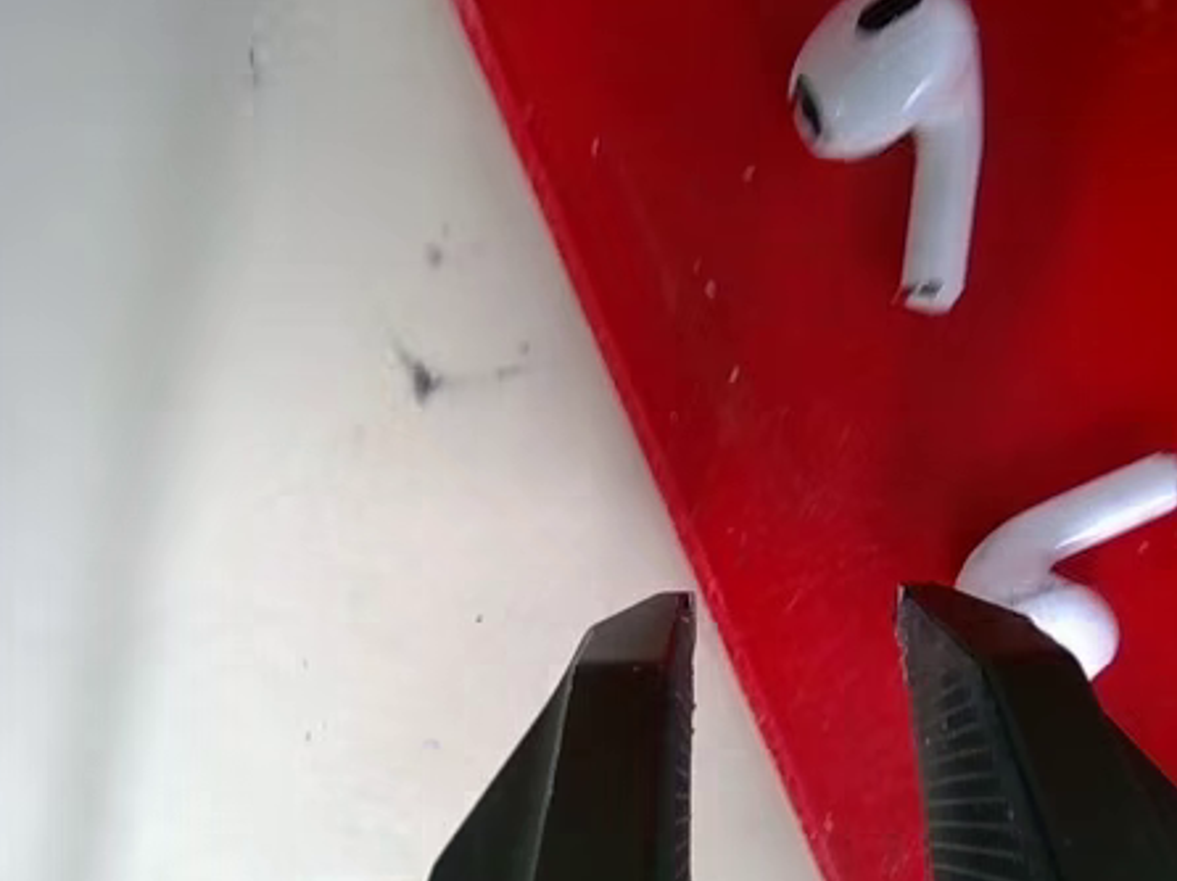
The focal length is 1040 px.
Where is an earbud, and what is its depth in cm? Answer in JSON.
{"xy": [893, 69], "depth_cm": 10.6}
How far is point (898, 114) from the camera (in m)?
0.109
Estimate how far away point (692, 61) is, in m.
0.117
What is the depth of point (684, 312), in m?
0.122
